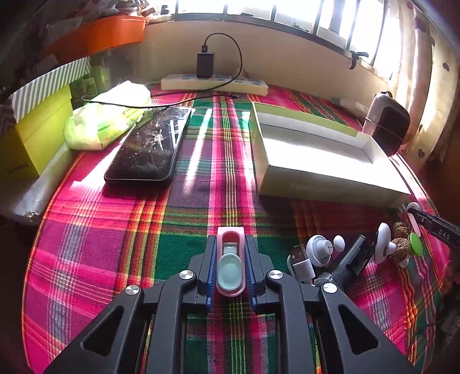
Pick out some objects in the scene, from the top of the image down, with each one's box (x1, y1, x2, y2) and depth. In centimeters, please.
- black charger adapter: [196, 45, 214, 78]; 31.9 cm
- white power strip: [161, 74, 268, 96]; 35.5 cm
- green plastic packet: [64, 81, 152, 150]; 15.6 cm
- open cardboard box: [249, 103, 410, 207]; 21.5 cm
- black smartphone: [104, 106, 192, 184]; 17.2 cm
- white suction hook: [306, 235, 333, 267]; 11.6 cm
- white suction hook: [333, 235, 345, 252]; 10.6 cm

